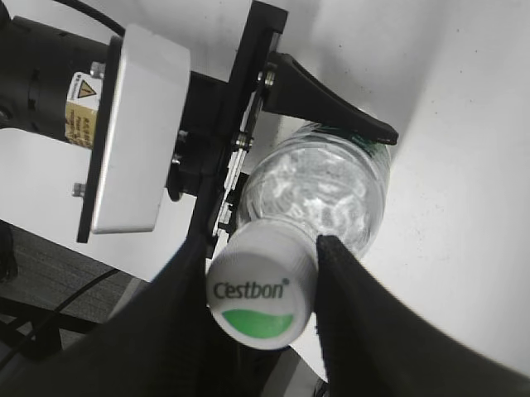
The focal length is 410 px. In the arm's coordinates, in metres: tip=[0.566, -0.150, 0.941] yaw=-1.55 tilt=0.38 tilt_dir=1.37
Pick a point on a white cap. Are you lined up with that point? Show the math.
White cap: pixel (262, 295)
Spot straight below the gripper: (262, 268)
Offset right in the image ≈ 0.005 m
Offset up in the image ≈ 0.000 m
Image right, in the arm's axes = (cos(yaw), sin(yaw)) = (cos(-1.55), sin(-1.55)) = (0.021, -1.000)
Image up, in the arm's axes = (-sin(yaw), cos(yaw)) = (1.000, 0.021)
Move = offset right × image right + offset up × image up = 0.005 × (0.021, -1.000) + 0.000 × (1.000, 0.021) = (0.000, -0.005) m
New position = tip + move = (0.566, -0.150) + (0.000, -0.005) = (0.566, -0.155) m
Distance to move = √(0.000² + (-0.005)²) = 0.005 m
Lined up (within 0.02 m)? 0.005 < 0.02, so yes
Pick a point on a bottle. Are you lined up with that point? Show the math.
Bottle: pixel (318, 193)
Spot straight below the gripper: (262, 268)
Offset right in the image ≈ 0.006 m
Offset up in the image ≈ 0.008 m
Image right, in the arm's axes = (cos(yaw), sin(yaw)) = (cos(-1.55), sin(-1.55)) = (0.021, -1.000)
Image up, in the arm's axes = (-sin(yaw), cos(yaw)) = (1.000, 0.021)
Move = offset right × image right + offset up × image up = 0.006 × (0.021, -1.000) + 0.008 × (1.000, 0.021) = (0.008, -0.006) m
New position = tip + move = (0.566, -0.150) + (0.008, -0.006) = (0.574, -0.156) m
Distance to move = √(0.008² + (-0.006)²) = 0.010 m
Lined up (within 0.02 m)? 0.010 < 0.02, so yes
